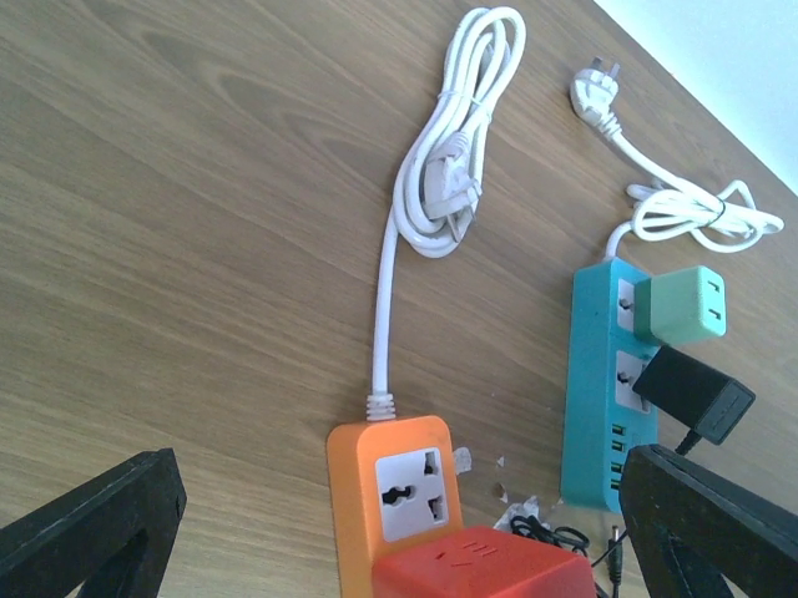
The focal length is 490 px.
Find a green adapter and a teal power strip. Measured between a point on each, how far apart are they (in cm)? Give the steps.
Green adapter: at (680, 305), depth ~ 28.9 cm
Teal power strip: at (607, 420), depth ~ 28.3 cm
Offset across the image ~ 8.1 cm
Depth offset = 28.9 - 28.3 = 0.6 cm
Straight-line distance = sqrt(offset across the image**2 + depth offset**2) = sqrt(8.1**2 + 0.6**2) = 8.1 cm
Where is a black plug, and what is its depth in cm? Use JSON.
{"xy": [688, 389], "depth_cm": 26.6}
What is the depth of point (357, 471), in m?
0.203
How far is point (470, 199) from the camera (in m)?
0.255
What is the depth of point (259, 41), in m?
0.257
